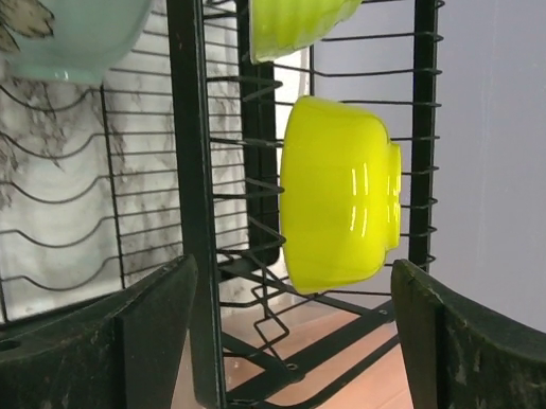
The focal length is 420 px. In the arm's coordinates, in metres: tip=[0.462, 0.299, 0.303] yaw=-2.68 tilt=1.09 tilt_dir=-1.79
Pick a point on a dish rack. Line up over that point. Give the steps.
Dish rack: pixel (224, 174)
Where the gripper would land: (34, 218)
Gap right in the picture: about 0.191 m
Gap up in the picture: about 0.031 m
Picture right, in the arm's axes = (cos(yaw), sin(yaw)) = (cos(-2.68), sin(-2.68)) = (-0.895, -0.445)
Picture up, in the arm's axes = (-sin(yaw), cos(yaw)) = (0.445, -0.895)
Move = gap right * picture right + gap up * picture up = 0.191 * (-0.895, -0.445) + 0.031 * (0.445, -0.895) = (-0.157, -0.113) m
New position = tip + move = (0.462, 0.299) + (-0.157, -0.113) = (0.305, 0.186) m
Length of the move = sqrt((-0.157)^2 + (-0.113)^2) = 0.193 m
Lined up already (within 0.02 m)? 0.193 >= 0.02, so no
